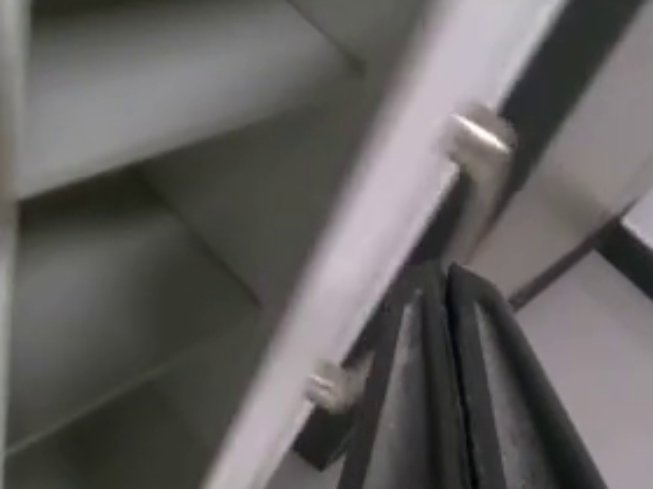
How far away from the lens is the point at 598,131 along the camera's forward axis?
647 mm

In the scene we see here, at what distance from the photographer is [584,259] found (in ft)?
4.243

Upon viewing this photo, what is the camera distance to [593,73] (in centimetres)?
51.1

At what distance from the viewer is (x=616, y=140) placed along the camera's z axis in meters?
0.738

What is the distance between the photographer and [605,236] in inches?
49.88

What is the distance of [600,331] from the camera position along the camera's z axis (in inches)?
47.07

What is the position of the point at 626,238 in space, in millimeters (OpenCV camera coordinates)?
(509, -10, 1245)

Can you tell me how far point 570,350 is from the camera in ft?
3.767

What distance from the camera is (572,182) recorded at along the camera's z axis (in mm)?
732

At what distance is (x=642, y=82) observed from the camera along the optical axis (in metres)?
0.630
